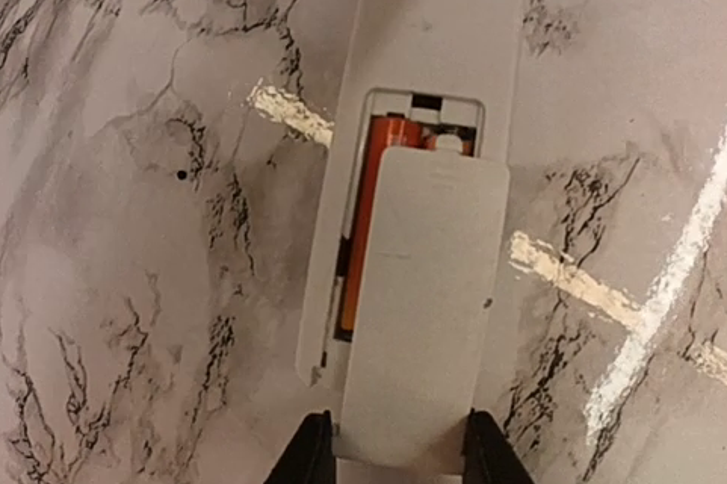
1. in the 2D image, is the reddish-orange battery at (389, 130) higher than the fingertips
yes
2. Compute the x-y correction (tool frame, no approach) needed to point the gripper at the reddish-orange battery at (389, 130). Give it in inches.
left: 0.1, up: 2.1
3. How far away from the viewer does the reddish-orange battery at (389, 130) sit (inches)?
3.9
